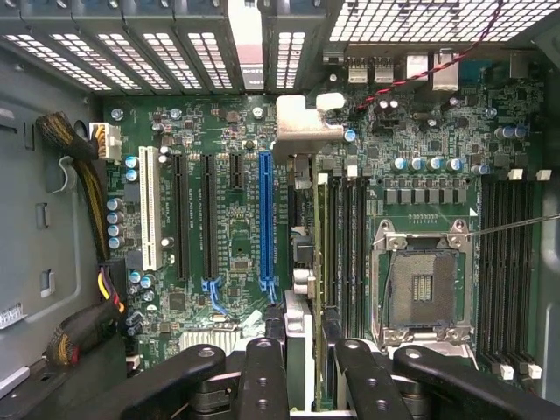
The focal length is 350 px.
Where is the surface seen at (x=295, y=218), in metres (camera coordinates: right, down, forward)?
(0.012, 0.003, 0.248)

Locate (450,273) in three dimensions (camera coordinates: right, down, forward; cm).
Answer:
(12.7, 4.4, 25.4)

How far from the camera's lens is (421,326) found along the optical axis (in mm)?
255

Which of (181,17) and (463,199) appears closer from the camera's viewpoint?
(181,17)

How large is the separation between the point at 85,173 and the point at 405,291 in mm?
236

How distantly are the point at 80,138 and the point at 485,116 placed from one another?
269 millimetres

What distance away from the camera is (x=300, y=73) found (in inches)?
8.13

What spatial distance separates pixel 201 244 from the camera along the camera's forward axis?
0.820ft

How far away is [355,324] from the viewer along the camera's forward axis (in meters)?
0.255

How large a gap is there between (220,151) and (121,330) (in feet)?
0.465

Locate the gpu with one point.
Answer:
(297, 306)

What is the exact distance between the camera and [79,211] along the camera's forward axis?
0.223 metres

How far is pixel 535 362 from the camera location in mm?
256

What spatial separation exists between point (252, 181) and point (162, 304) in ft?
0.366

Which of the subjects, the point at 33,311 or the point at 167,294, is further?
the point at 167,294

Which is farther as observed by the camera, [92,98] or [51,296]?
[92,98]

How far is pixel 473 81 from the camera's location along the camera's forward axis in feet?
0.813

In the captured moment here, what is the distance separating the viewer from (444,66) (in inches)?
7.51
